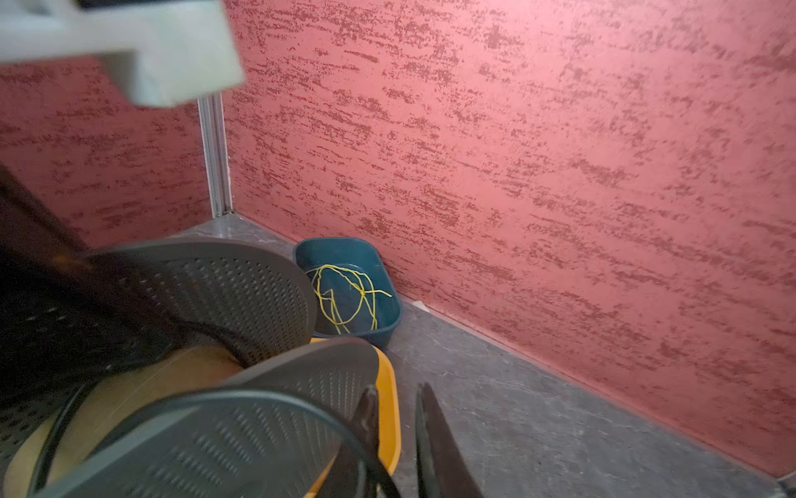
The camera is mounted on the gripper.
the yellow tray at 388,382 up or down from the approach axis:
down
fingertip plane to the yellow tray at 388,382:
18.4 centimeters
